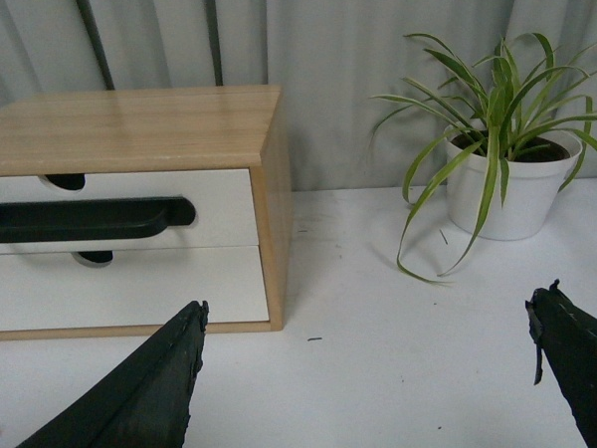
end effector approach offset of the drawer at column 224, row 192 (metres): 0.229
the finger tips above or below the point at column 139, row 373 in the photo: above
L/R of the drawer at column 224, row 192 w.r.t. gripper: left
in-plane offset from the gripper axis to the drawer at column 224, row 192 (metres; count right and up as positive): -0.090, -0.085
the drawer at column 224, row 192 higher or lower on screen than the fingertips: higher
